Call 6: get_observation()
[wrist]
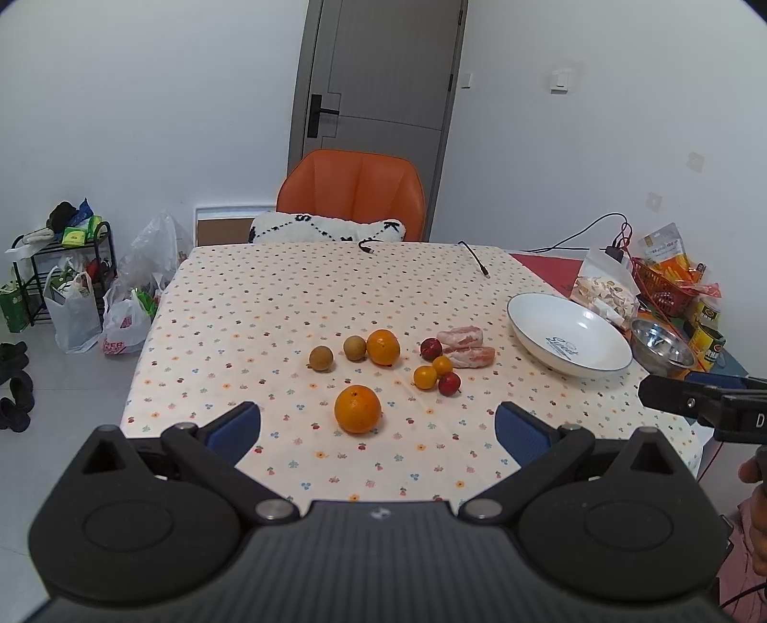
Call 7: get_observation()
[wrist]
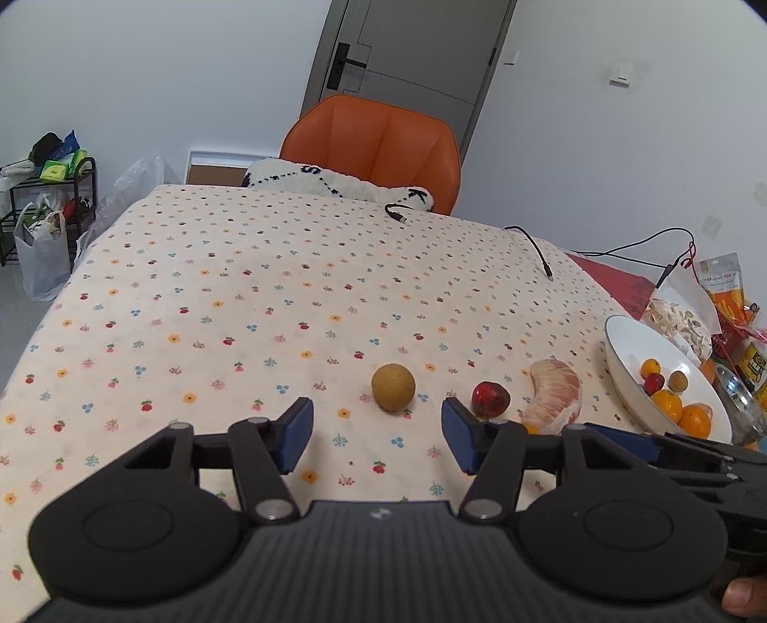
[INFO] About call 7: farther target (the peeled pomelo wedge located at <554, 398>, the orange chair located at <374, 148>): the orange chair
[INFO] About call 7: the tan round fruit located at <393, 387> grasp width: 26 mm
